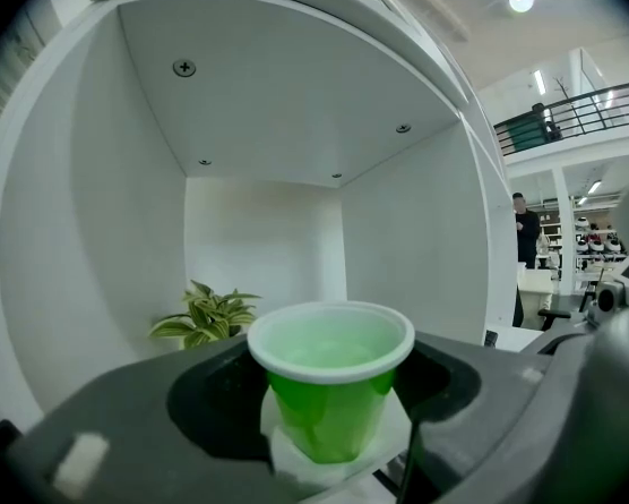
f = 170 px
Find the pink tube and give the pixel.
I can't answer that: there isn't a pink tube in the photo.
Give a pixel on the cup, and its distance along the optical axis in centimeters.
(330, 392), 4.7cm
